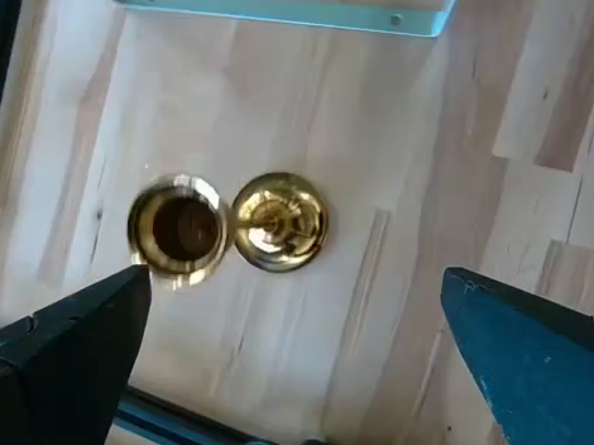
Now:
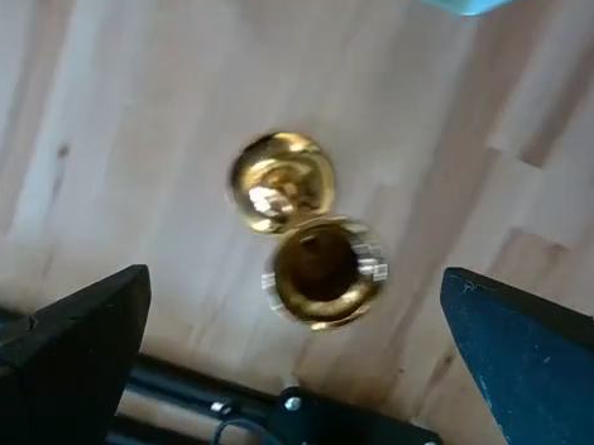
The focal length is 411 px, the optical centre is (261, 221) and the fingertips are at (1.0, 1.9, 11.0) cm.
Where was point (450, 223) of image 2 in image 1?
[469, 242]
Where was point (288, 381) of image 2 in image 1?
[316, 435]
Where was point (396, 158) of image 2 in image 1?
[389, 182]
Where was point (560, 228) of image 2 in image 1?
out of view
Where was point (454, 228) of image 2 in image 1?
[475, 247]
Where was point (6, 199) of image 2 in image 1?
[59, 262]
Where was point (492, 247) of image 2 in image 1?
[533, 265]
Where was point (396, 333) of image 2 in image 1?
[431, 378]
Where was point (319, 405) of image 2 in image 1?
out of view
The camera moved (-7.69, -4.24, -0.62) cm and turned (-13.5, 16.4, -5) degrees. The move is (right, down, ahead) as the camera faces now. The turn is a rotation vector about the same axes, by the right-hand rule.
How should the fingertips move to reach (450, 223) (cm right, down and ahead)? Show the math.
Same point in image 1: (469, 242)
Lens distortion: small
Without the rotation = (469, 242) rotated by (13.5, -16.4, 5) degrees = (340, 158)
Shift in x = 340 - 450 = -110 px
Pixels from centre = 340 - 261 = 79 px
Depth = (focal length · move right - pixels from centre · move ahead) / shift = (411 · (-7.69) - 79 · (-0.62)) / (-110) = (-3160.59 - (-48.98)) / (-110) = -3111.61 / (-110) = 28.3 cm
Right of the camera = (x - centre x) · depth / focal length = (450 - 261) · 28.3 / 411 = 13.0 cm
Down from the camera = (y - centre y) · depth / focal length = (223 - 221) · 28.3 / 411 = 0.1 cm
From the fingertips = (right, down, depth) - fingertips = (13.0, 0.1, 28.3) - (1.0, 1.9, 11.0) = (12.0, -1.8, 17.3) cm
Between the fingers? no
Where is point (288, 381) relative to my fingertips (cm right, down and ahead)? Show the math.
Same point in image 1: (316, 435)
Lens distortion: small
Without the rotation = (316, 435) rotated by (13.5, -16.4, 5) degrees = (184, 323)
Shift in x = 184 - 288 = -104 px
Pixels from centre = 184 - 261 = -77 px
Depth = (focal length · move right - pixels from centre · move ahead) / shift = (411 · (-7.69) - (-77) · (-0.62)) / (-104) = (-3160.59 - 47.74) / (-104) = -3208.33 / (-104) = 30.8 cm
Right of the camera = (x - centre x) · depth / focal length = (288 - 261) · 30.8 / 411 = 2.0 cm
Down from the camera = (y - centre y) · depth / focal length = (381 - 221) · 30.8 / 411 = 12.0 cm
From the fingertips = (right, down, depth) - fingertips = (2.0, 12.0, 30.8) - (1.0, 1.9, 11.0) = (1.0, 10.1, 19.8) cm
Between the fingers? no
